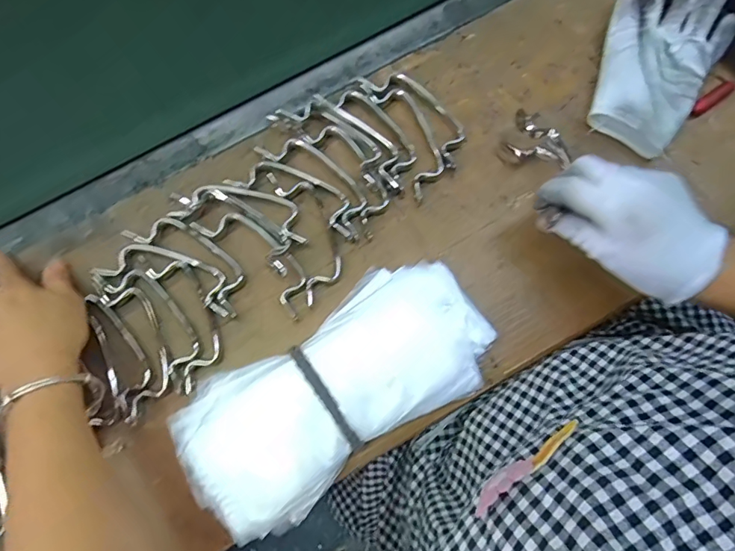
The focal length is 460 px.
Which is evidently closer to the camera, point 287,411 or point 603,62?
point 287,411

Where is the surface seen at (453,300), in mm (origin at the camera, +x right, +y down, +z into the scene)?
(73, 21, 395)

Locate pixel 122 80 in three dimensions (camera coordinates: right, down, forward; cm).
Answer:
(-25.6, -20.5, 48.2)

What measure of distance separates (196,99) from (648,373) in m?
0.487

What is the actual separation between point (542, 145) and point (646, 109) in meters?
0.093

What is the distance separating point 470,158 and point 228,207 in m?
0.231

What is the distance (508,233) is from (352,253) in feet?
0.468

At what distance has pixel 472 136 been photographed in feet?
1.448

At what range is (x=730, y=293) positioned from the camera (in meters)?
0.317

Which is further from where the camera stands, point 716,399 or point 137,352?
point 137,352

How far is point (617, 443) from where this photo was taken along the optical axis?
0.719ft

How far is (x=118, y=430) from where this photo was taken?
392mm

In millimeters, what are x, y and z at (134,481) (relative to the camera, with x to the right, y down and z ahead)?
(-193, 171, 382)

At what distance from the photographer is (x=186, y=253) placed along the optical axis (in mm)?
415

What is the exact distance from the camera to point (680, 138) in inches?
17.14

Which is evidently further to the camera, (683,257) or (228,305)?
(228,305)

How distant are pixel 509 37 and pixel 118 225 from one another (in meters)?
0.418

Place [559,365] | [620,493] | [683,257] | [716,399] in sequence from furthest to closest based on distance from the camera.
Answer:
[559,365] > [683,257] > [716,399] > [620,493]

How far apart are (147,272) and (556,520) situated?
362mm

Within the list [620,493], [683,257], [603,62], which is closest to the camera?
[620,493]

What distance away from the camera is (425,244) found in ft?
1.371

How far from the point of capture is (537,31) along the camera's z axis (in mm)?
460

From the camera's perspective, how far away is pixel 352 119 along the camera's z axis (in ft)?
1.424
